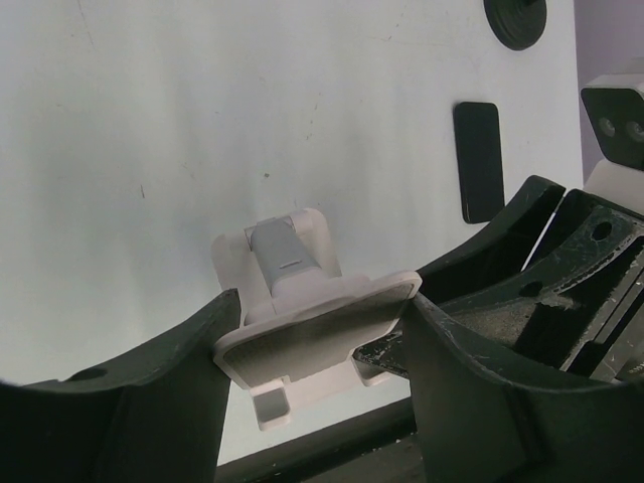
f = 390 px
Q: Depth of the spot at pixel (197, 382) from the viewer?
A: around 9.8 cm
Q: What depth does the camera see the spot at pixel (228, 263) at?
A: around 21.1 cm
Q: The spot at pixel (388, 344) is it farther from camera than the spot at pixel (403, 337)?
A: yes
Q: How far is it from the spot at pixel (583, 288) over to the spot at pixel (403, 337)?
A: around 7.7 cm
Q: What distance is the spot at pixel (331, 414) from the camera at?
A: around 39.1 cm
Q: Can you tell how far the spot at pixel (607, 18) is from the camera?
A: around 61.3 cm
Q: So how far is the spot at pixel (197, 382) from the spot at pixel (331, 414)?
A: around 32.4 cm
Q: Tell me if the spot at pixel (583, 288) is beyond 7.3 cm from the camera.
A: yes
